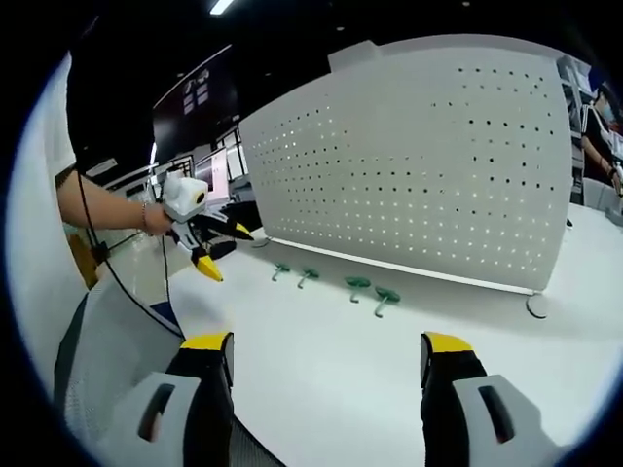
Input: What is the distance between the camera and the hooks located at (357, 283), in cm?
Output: 34.7 cm
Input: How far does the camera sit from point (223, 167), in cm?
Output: 76.1 cm
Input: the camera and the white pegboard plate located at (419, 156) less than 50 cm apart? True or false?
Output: true
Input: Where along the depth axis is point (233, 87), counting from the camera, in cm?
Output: 53.6 cm
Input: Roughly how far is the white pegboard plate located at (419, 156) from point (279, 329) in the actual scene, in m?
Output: 0.330 m
